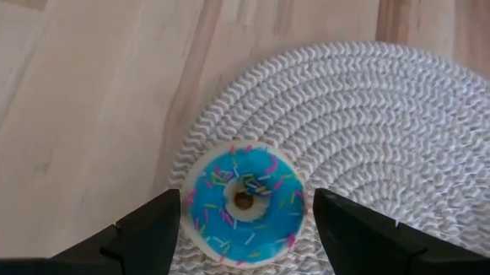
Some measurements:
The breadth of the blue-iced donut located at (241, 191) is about 44 mm.
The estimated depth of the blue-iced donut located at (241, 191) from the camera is 101 mm.
